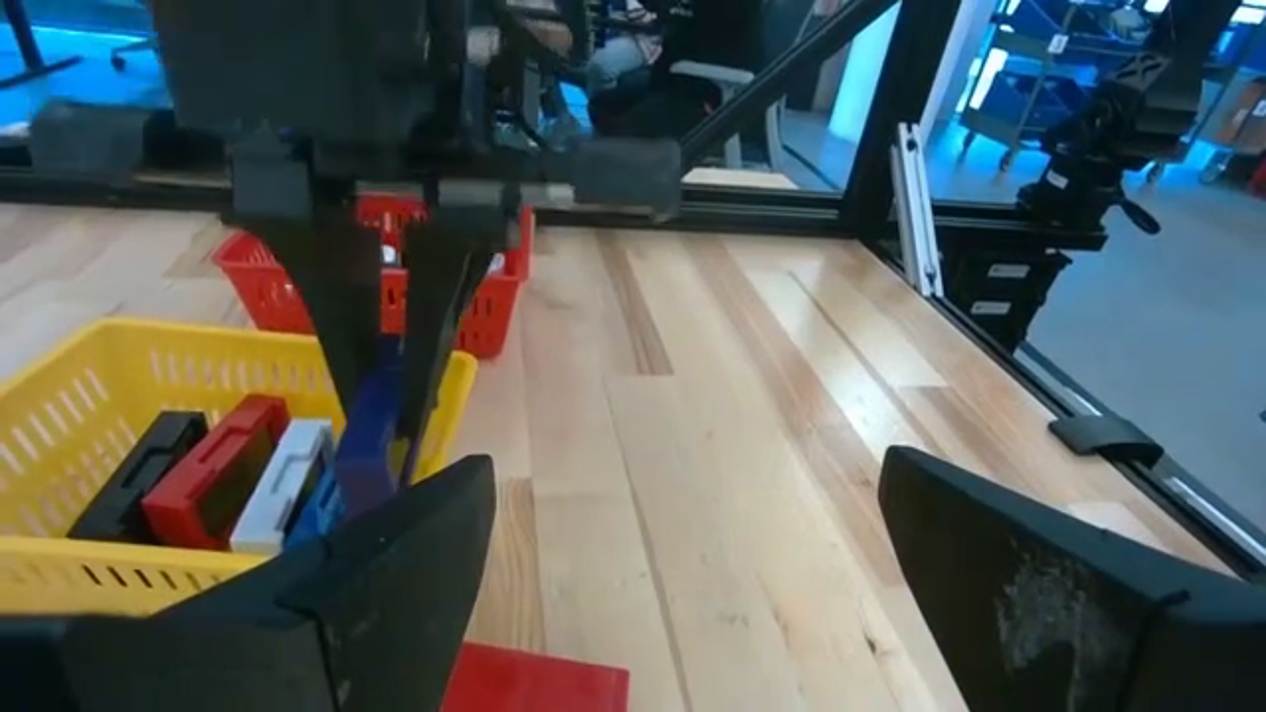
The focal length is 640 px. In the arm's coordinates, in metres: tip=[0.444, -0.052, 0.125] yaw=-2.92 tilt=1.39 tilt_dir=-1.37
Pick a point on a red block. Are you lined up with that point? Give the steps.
Red block: at (507, 681)
Where the gripper would land, going straight down: below the picture
Offset right in the picture ≈ -0.038 m
Offset up in the picture ≈ 0.034 m
Picture right, in the arm's axes = (cos(yaw), sin(yaw)) = (cos(-2.92), sin(-2.92)) = (-0.976, -0.220)
Picture up, in the arm's axes = (-sin(yaw), cos(yaw)) = (0.220, -0.976)
Move = offset right × picture right + offset up × picture up = -0.038 × (-0.976, -0.220) + 0.034 × (0.220, -0.976) = (0.045, -0.025) m
Goal = tip + move = (0.444, -0.052) + (0.045, -0.025) = (0.489, -0.077) m
Length of the move = √(0.045² + (-0.025)²) = 0.051 m
Lined up (within 0.02 m)? 0.051 ≥ 0.02, so no
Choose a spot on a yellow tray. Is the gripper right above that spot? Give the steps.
Yellow tray: at (133, 366)
Where the gripper would land, going straight down: below the picture
Offset right in the picture ≈ -0.205 m
Offset up in the picture ≈ 0.132 m
Picture right, in the arm's axes = (cos(yaw), sin(yaw)) = (cos(-2.92), sin(-2.92)) = (-0.976, -0.220)
Picture up, in the arm's axes = (-sin(yaw), cos(yaw)) = (0.220, -0.976)
Move = offset right × picture right + offset up × picture up = -0.205 × (-0.976, -0.220) + 0.132 × (0.220, -0.976) = (0.229, -0.084) m
Goal = tip + move = (0.444, -0.052) + (0.229, -0.084) = (0.673, -0.136) m
Length of the move = √(0.229² + (-0.084)²) = 0.244 m
Lined up (within 0.02 m)? 0.244 ≥ 0.02, so no
